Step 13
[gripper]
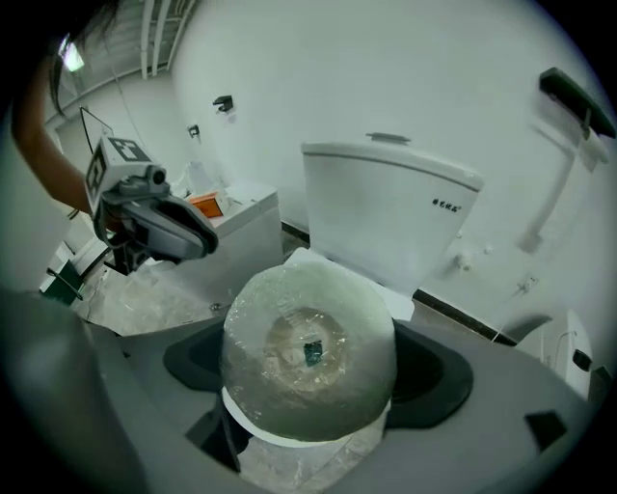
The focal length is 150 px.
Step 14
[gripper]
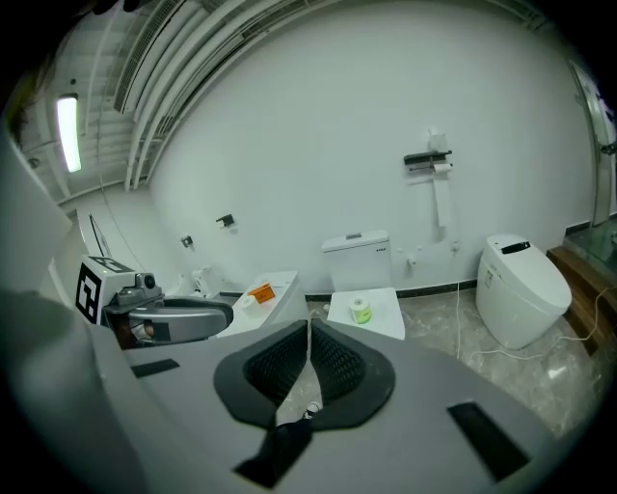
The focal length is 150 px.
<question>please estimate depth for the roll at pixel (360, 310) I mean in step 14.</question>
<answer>58.7 centimeters</answer>
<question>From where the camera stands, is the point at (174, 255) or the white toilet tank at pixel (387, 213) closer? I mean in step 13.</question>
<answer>the point at (174, 255)</answer>
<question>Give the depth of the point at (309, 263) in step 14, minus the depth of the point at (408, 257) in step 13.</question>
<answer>105.0 centimeters</answer>
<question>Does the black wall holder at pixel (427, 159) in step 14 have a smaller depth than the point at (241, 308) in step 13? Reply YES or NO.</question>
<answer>NO</answer>
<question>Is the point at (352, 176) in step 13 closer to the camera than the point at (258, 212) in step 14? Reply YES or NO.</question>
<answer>YES</answer>
